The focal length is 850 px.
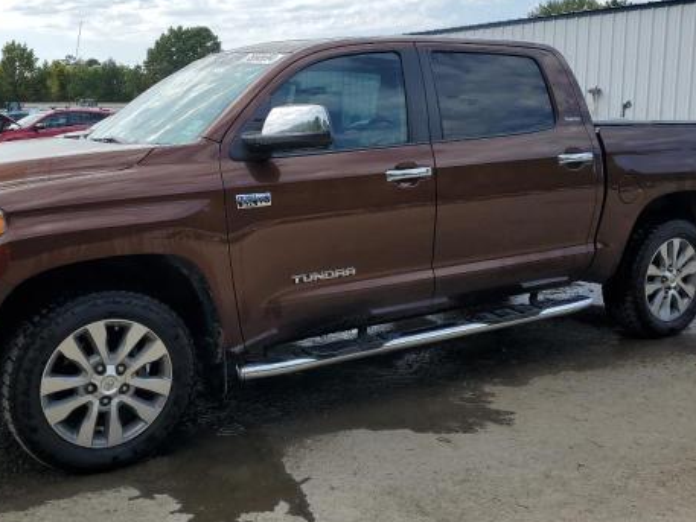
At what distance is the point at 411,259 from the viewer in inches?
173

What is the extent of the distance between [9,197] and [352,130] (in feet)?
5.56

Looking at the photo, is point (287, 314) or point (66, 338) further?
point (287, 314)

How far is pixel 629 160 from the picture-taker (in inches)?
207

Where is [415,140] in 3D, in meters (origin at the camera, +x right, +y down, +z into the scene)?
(0.34, -0.62, 4.40)

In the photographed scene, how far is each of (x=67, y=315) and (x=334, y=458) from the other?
132cm

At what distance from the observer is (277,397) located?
181 inches

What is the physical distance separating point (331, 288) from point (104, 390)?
118 centimetres

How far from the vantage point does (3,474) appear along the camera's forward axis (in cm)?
360

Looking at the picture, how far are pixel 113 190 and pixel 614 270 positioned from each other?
10.7 ft

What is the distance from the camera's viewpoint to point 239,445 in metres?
3.96

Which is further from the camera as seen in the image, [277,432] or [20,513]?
[277,432]

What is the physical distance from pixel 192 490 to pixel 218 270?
952mm

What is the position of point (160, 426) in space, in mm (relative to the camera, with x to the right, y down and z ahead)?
(-817, 725, 3695)

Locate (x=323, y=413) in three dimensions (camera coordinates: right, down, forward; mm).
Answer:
(-126, 779, 4382)

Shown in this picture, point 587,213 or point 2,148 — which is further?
point 587,213

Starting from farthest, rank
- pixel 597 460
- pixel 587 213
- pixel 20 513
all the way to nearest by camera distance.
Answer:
1. pixel 587 213
2. pixel 597 460
3. pixel 20 513

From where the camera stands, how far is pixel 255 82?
406 cm

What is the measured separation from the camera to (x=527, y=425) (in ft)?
14.0

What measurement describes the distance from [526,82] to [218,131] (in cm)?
207

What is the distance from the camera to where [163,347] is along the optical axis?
143 inches

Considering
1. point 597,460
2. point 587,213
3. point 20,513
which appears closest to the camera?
point 20,513

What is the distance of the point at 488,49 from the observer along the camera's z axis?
194 inches
